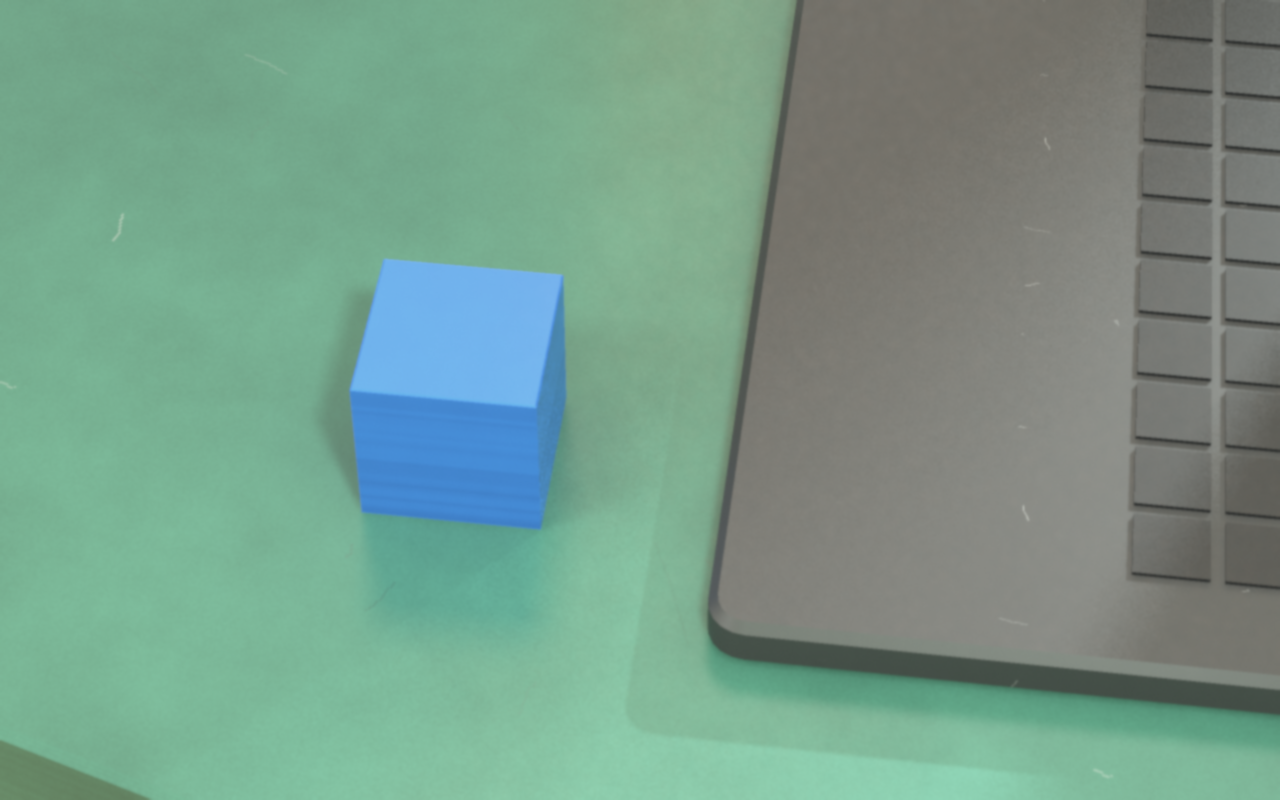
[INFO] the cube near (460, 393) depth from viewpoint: 629 millimeters
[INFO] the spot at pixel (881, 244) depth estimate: 697 millimeters
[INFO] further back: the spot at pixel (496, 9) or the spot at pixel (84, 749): The spot at pixel (496, 9)
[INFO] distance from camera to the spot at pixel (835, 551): 635 millimeters
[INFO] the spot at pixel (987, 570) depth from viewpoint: 632 millimeters
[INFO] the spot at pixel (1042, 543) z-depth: 637 millimeters
